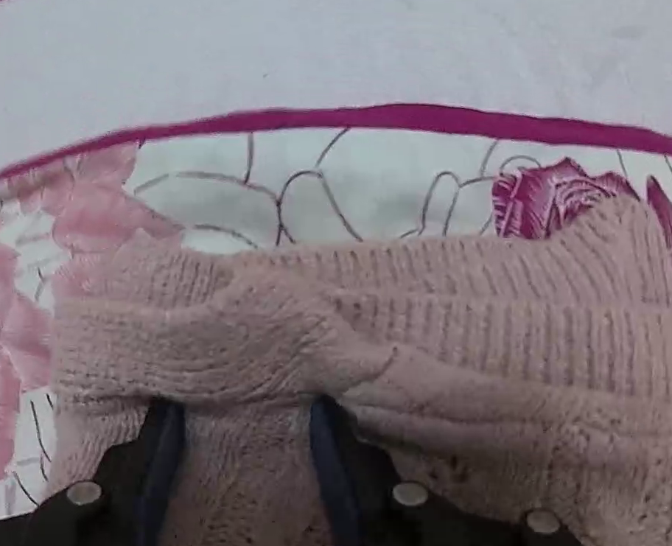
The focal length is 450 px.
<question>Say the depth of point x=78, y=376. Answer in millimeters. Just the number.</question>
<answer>104</answer>
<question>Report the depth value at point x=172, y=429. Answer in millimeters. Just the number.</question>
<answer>96</answer>
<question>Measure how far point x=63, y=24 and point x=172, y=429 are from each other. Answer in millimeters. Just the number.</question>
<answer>259</answer>
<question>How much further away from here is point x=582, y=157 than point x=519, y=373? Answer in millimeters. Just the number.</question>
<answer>42</answer>
